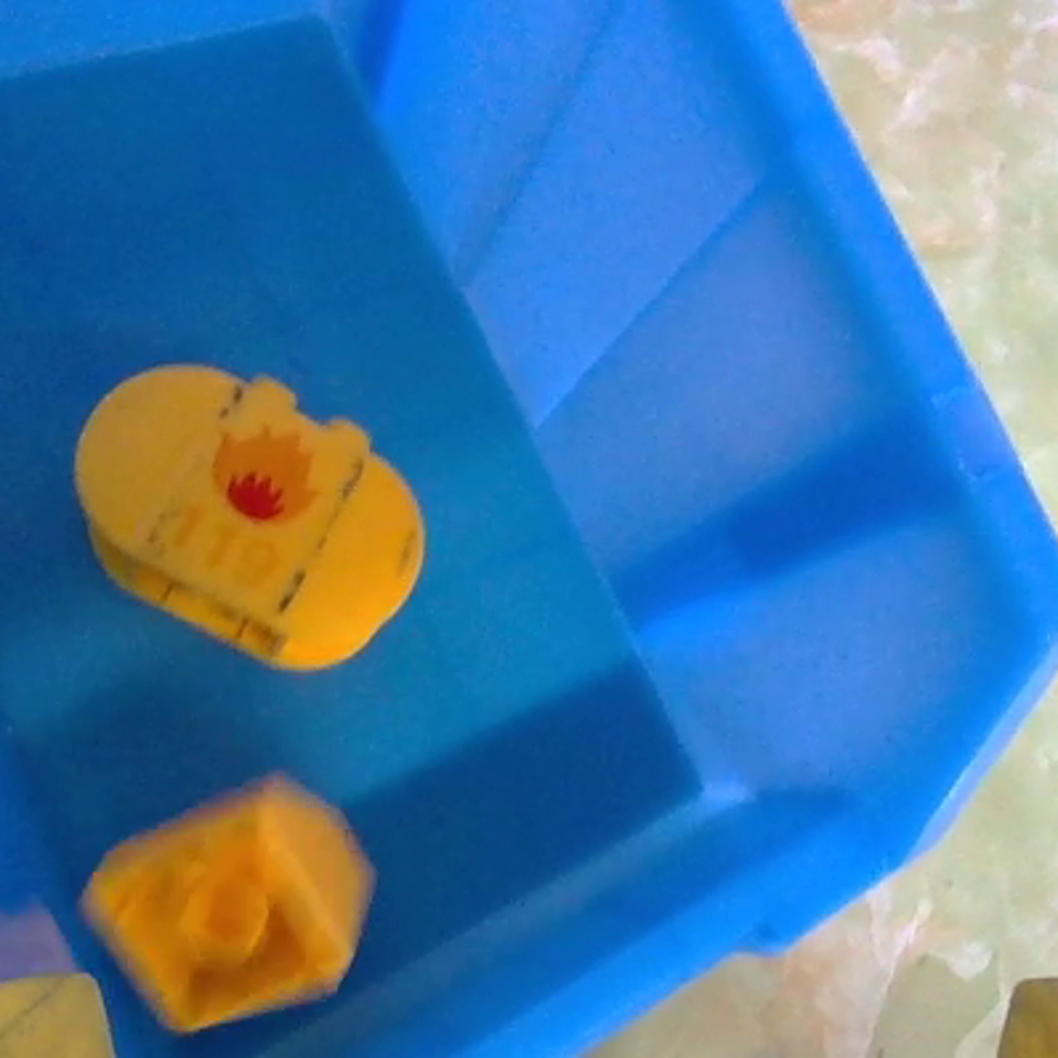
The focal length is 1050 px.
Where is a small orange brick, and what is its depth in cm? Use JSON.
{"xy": [229, 902], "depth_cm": 16.6}
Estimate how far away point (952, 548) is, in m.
0.150
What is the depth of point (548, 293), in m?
0.215
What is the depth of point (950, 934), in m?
0.261
